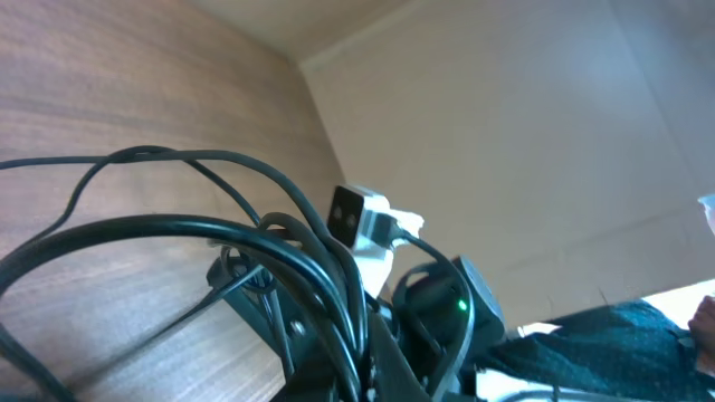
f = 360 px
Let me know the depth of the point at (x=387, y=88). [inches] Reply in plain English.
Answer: The distance between the lens and the point at (x=387, y=88) is 34.1 inches.
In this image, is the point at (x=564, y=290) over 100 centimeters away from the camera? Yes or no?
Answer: no
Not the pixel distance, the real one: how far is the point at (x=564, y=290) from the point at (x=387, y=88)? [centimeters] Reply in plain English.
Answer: The point at (x=387, y=88) lies at a distance from the point at (x=564, y=290) of about 60.5 centimeters.
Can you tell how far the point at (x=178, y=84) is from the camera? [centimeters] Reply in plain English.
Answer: In this image, the depth of the point at (x=178, y=84) is roughly 47.4 centimeters.
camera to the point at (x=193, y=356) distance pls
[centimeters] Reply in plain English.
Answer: The point at (x=193, y=356) has a depth from the camera of 34.6 centimeters.
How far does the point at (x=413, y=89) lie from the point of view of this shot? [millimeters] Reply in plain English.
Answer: In this image, the depth of the point at (x=413, y=89) is roughly 846 millimeters.
